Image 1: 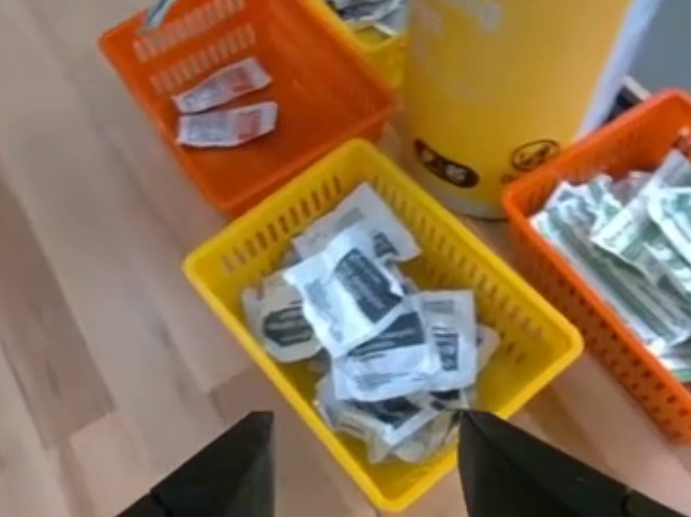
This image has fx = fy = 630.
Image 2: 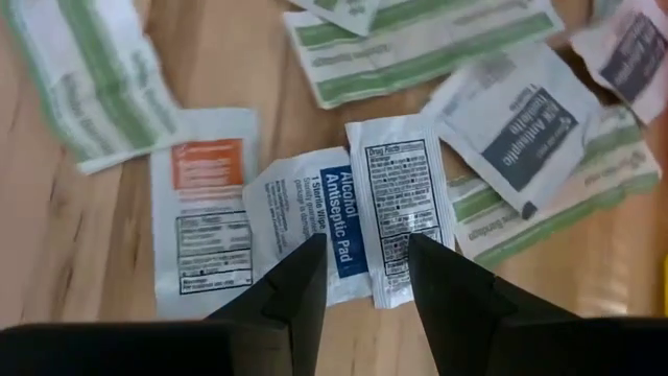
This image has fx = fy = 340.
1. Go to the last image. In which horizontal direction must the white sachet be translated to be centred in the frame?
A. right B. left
B
